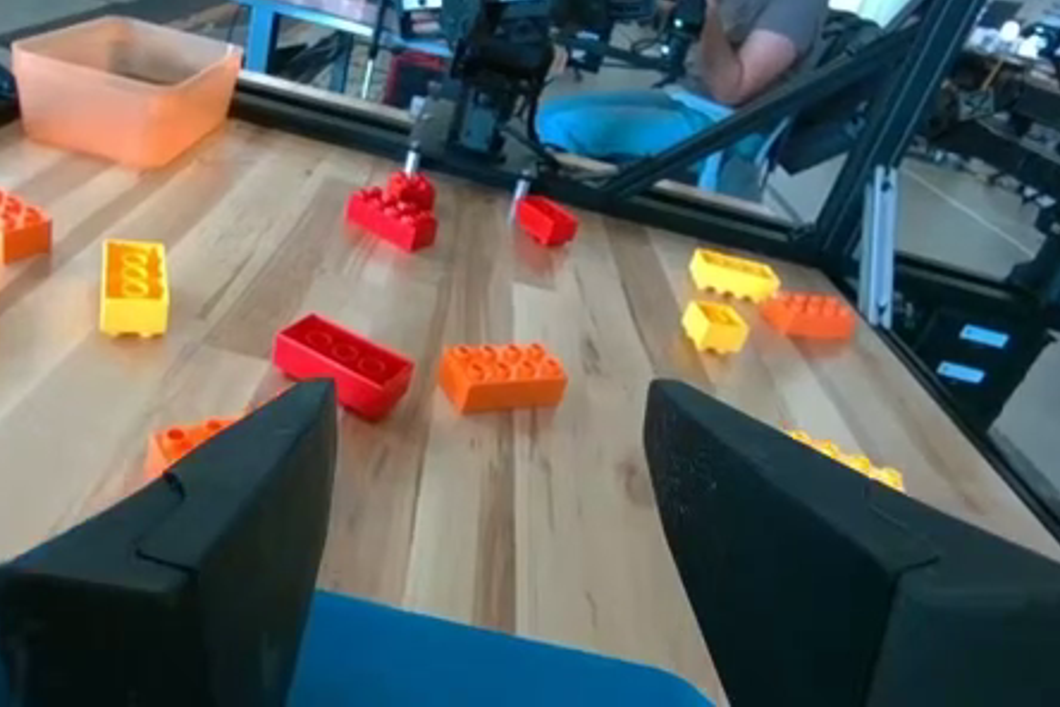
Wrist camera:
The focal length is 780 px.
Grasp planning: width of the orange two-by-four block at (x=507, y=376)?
~3.5 centimeters.

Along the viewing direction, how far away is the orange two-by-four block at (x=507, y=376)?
~40.9 centimeters.

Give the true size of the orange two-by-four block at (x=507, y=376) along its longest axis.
~7.0 centimeters.

